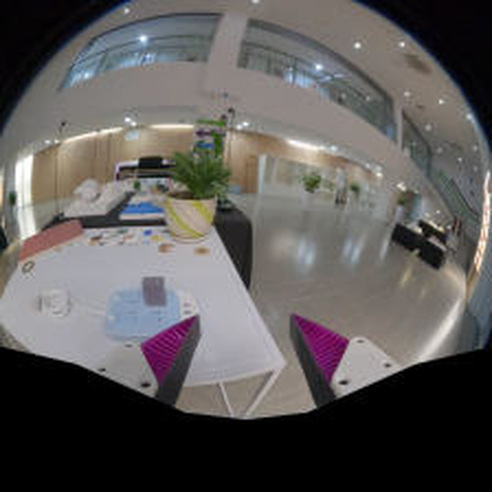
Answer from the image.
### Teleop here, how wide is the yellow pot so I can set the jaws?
6.0 inches.

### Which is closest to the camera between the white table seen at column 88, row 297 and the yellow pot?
The white table.

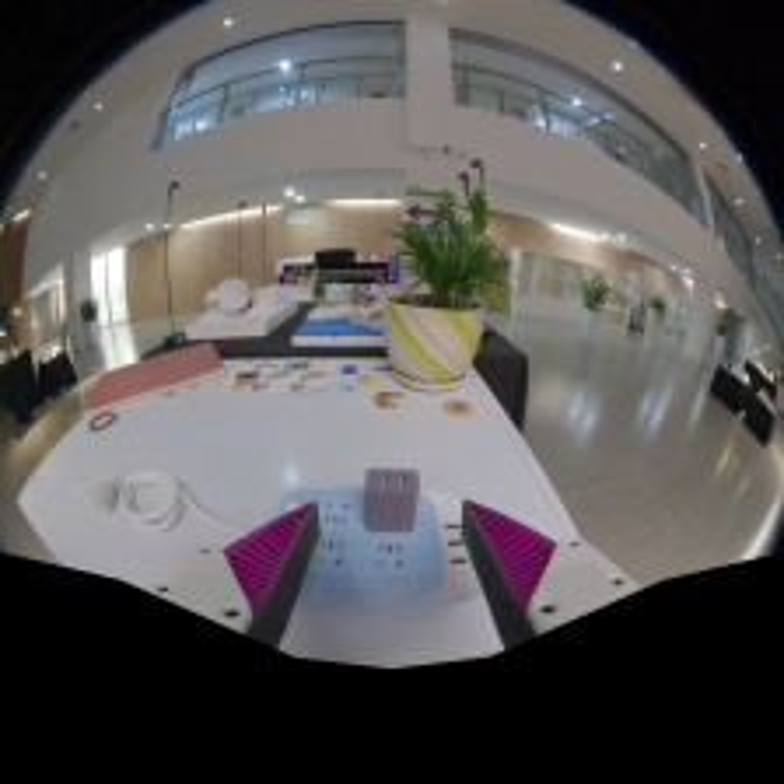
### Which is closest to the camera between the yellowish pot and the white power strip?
The white power strip.

